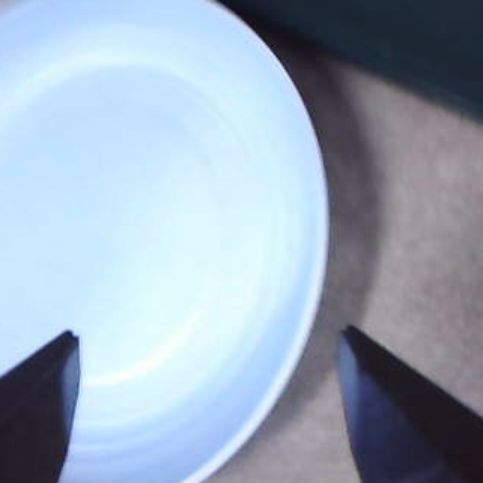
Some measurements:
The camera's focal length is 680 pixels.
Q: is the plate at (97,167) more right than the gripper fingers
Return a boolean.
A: False
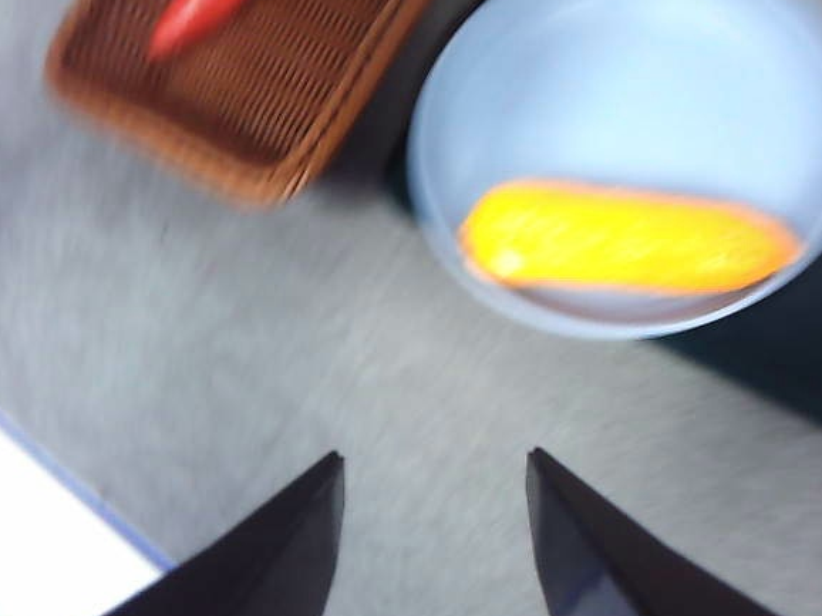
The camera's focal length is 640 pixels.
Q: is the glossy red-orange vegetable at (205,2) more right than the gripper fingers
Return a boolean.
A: False
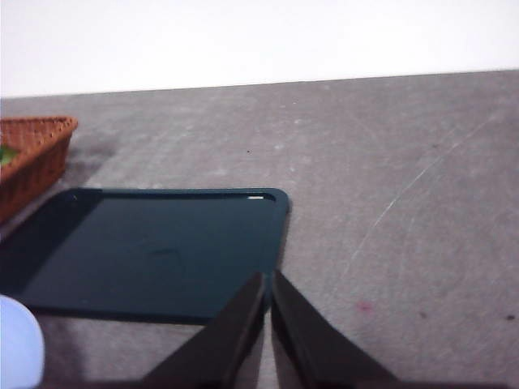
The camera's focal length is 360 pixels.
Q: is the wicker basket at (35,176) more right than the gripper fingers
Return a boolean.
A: False
